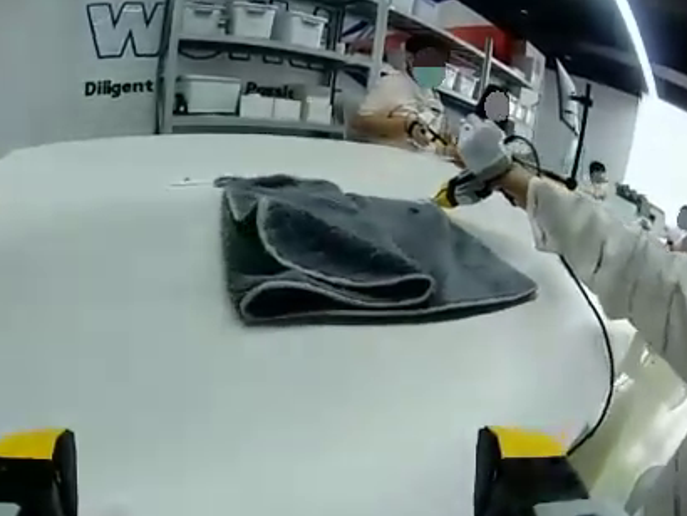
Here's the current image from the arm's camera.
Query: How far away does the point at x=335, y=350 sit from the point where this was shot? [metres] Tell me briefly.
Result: Relative to the camera, the point at x=335, y=350 sits at a depth of 0.233 metres.
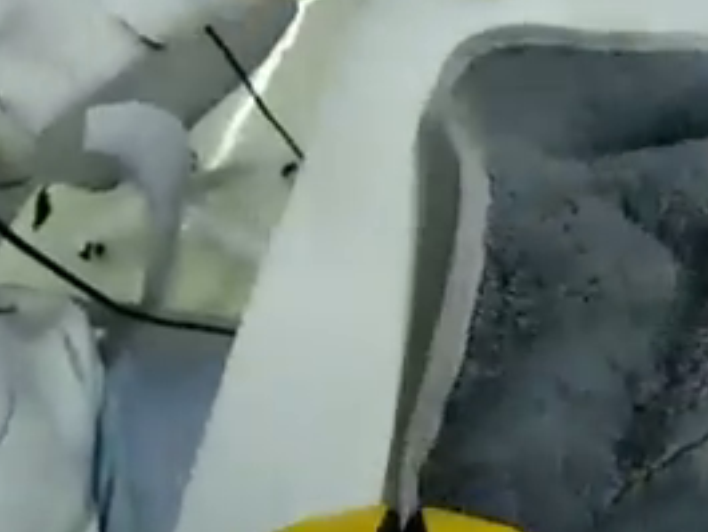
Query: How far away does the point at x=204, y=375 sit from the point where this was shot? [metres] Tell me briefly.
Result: Relative to the camera, the point at x=204, y=375 sits at a depth of 0.229 metres.
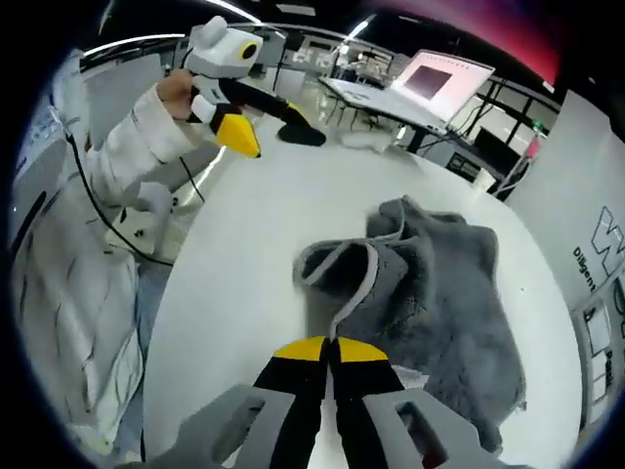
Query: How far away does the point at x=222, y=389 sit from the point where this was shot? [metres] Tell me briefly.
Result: Relative to the camera, the point at x=222, y=389 sits at a depth of 0.133 metres.
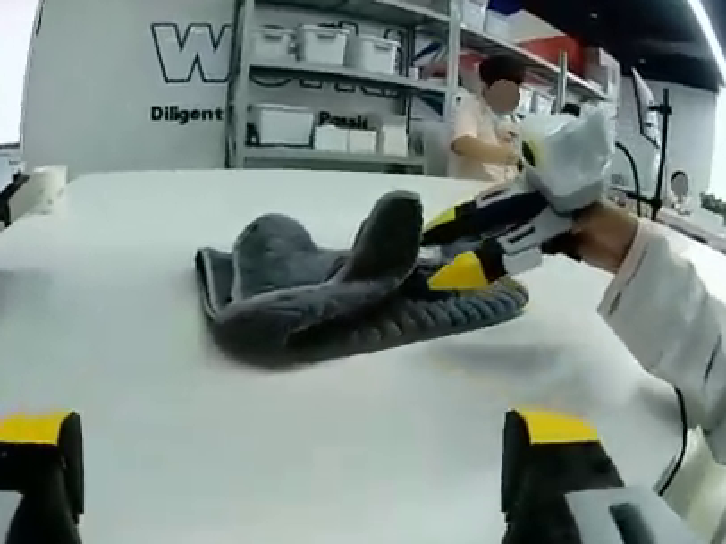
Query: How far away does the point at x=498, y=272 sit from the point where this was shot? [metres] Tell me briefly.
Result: Relative to the camera, the point at x=498, y=272 sits at a depth of 0.272 metres.
